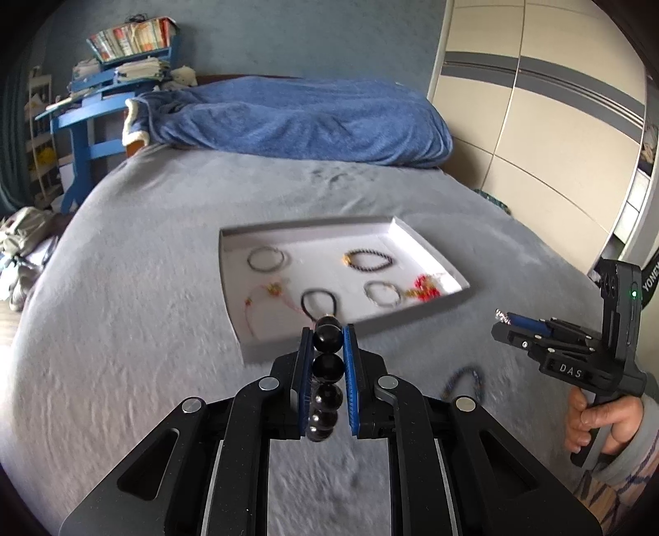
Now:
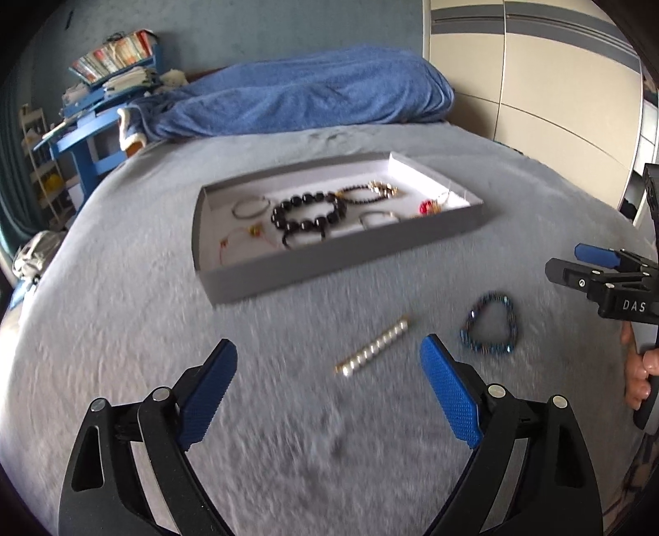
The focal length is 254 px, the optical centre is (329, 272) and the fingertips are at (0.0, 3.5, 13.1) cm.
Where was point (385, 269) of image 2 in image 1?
[386, 343]
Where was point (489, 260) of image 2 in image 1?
[467, 336]
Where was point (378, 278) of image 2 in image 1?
[380, 351]
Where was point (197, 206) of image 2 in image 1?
[219, 255]
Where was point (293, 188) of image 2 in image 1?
[303, 242]
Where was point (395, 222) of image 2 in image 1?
[397, 304]
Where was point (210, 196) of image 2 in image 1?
[225, 240]
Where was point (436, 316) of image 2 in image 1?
[422, 385]
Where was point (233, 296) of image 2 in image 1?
[262, 358]
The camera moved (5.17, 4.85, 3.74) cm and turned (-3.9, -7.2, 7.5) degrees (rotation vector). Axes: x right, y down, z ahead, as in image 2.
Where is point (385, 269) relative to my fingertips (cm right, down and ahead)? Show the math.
Same point in image 1: (386, 343)
Lens distortion: small
Without the rotation = (386, 343) rotated by (3.9, 7.2, -7.5) degrees = (427, 317)
Disparity in y = 317 - 269 = 48 px
Pixels from centre = 317 - 272 = 45 px
Depth = (focal length * move down - pixels from centre * move ahead) / disparity = (254 * 4.85 - 45 * 3.74) / 48 = (1231.9 - 168.3) / 48 = 1063.6 / 48 = 22.2 cm
Right of the camera = (x - centre x) * depth / focal length = (385 - 329) * 22.2 / 254 = 4.9 cm
Down from the camera = (y - centre y) * depth / focal length = (269 - 272) * 22.2 / 254 = -0.3 cm
Offset = (right, down, depth) - fingertips = (4.9, -0.3, 22.2) - (0.0, 3.5, 13.1) = (4.9, -3.8, 9.1) cm
If I closed now, would that point be between the fingertips? no
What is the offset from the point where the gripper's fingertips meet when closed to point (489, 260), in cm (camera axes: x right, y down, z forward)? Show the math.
Same point in image 1: (467, 336)
Lens distortion: too large to triangulate
Depth ~ 22.1 cm
Right of the camera ~ 16.3 cm
Down from the camera ~ -1.2 cm
Offset = (right, down, depth) - fingertips = (16.3, -1.2, 22.1) - (0.0, 3.5, 13.1) = (16.3, -4.7, 9.0) cm
If I closed now, would that point be between the fingertips? no
